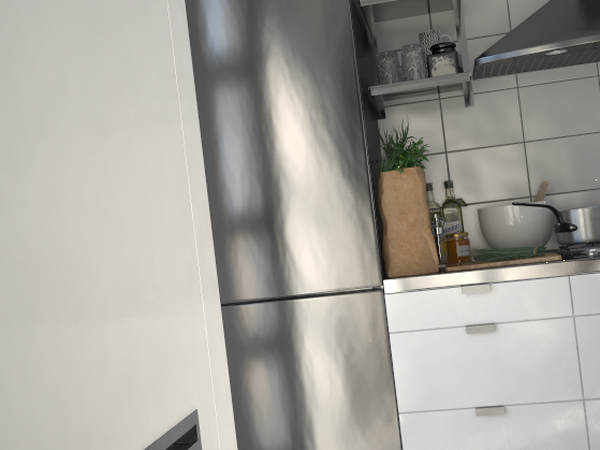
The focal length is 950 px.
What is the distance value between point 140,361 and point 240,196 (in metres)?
2.02

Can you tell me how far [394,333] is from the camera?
2819 millimetres

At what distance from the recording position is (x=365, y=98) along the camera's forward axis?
3.01 meters

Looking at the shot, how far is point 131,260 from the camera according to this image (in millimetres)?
860

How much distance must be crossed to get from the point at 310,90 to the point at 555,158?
1028 millimetres

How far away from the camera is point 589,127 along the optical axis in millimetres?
3358

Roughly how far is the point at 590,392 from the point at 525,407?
0.18 metres

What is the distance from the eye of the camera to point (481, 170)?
342 centimetres

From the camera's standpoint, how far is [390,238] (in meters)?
2.90

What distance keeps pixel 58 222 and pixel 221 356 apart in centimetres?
47

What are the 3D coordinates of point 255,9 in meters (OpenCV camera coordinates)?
(-0.13, -0.64, 2.84)

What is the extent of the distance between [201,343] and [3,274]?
0.47m

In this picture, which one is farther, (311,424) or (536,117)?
(536,117)

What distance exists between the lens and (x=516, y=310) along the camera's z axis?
2.76 meters

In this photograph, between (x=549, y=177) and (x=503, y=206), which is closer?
(x=503, y=206)

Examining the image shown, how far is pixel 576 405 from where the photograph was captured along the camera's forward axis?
8.99 ft

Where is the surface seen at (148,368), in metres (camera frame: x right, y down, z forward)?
(-0.14, 0.13, 0.87)

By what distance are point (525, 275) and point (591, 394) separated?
379 mm

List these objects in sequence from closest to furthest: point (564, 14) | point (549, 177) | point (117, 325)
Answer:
point (117, 325) → point (564, 14) → point (549, 177)

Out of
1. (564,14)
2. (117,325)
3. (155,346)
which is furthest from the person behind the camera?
(564,14)

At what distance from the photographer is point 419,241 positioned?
9.45 feet

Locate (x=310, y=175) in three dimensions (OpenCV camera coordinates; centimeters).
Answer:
(3, -15, 283)

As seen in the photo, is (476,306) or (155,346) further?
(476,306)
